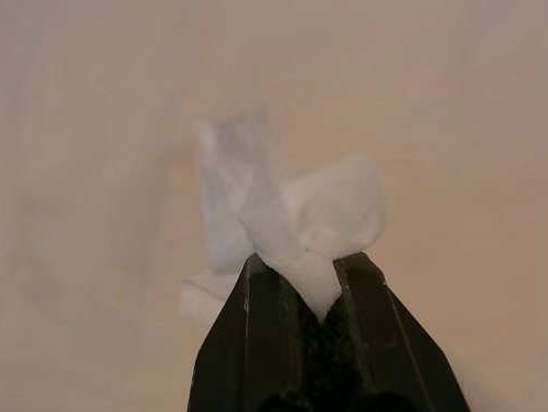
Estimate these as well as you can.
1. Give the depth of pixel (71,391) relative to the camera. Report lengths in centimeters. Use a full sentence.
Pixel (71,391) lies at roughly 14.9 centimeters from the camera.
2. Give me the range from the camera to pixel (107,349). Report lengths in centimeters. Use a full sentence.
Along the camera's viewing axis, pixel (107,349) is 15.4 centimeters out.
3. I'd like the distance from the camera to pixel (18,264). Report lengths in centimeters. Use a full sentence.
Seen from the camera, pixel (18,264) lies at a depth of 19.6 centimeters.
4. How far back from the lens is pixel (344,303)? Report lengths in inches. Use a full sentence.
Pixel (344,303) sits 2.6 inches from the camera.
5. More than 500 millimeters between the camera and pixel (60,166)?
no
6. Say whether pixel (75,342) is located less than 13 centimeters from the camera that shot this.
no
